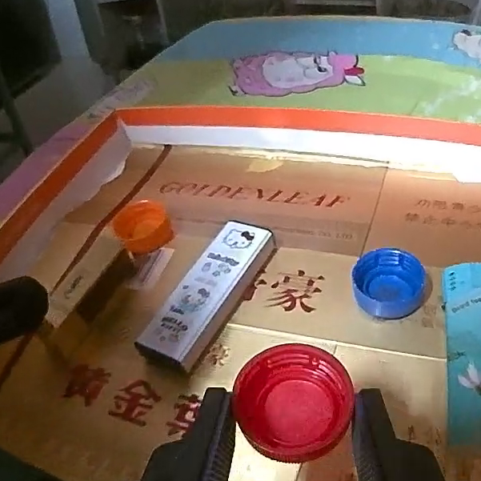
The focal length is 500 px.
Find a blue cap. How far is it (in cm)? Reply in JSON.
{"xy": [388, 283], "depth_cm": 21.0}
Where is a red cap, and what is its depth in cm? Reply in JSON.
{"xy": [294, 403], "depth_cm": 12.5}
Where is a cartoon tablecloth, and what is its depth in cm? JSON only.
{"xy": [386, 79], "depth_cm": 37.4}
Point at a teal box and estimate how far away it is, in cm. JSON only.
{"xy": [476, 359], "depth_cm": 17.1}
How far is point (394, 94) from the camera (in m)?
0.354
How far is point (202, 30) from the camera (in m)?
0.540
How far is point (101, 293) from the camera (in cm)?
21.9
